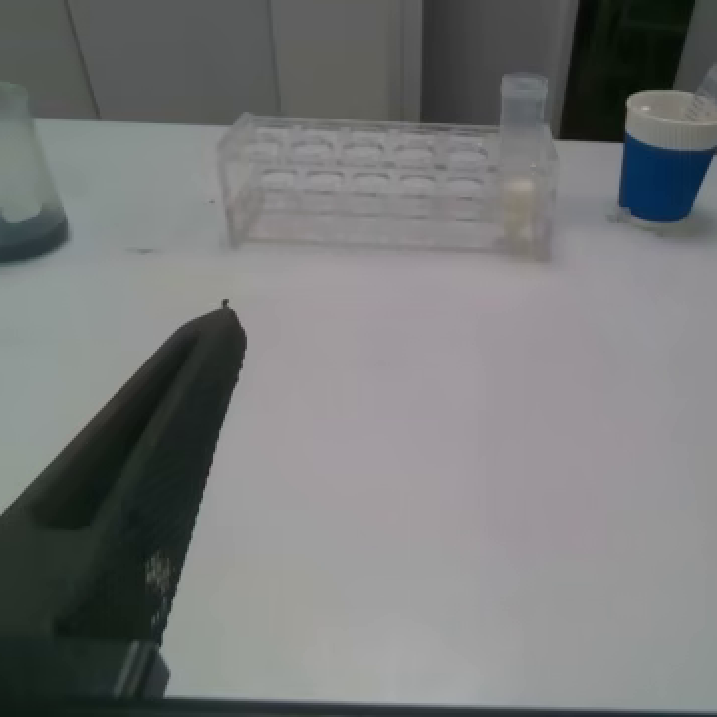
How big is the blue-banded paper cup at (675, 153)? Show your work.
Physical size ≈ 10.1 cm
Edges: (669, 221), (681, 92)
Size in the image = √((681 − 669)² + (221 − 92)²) = 130 px
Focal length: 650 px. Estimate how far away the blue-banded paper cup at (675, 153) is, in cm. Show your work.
Depth = focal length × physical size ÷ size in the image = 650 × 10.1 ÷ 130 = 50.5 cm
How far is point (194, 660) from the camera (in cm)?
24.6
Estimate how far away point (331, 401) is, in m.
0.355
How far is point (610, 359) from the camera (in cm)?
39.0
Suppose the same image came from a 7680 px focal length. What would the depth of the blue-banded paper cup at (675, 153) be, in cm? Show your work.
Depth = focal length × physical size ÷ size in the image = 7680 × 10.1 ÷ 130 = 596.7 cm
